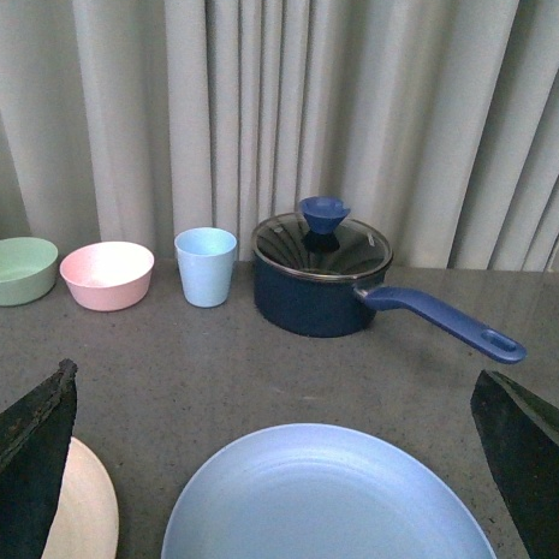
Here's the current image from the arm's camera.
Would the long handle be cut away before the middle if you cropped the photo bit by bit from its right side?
yes
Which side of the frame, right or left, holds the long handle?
right
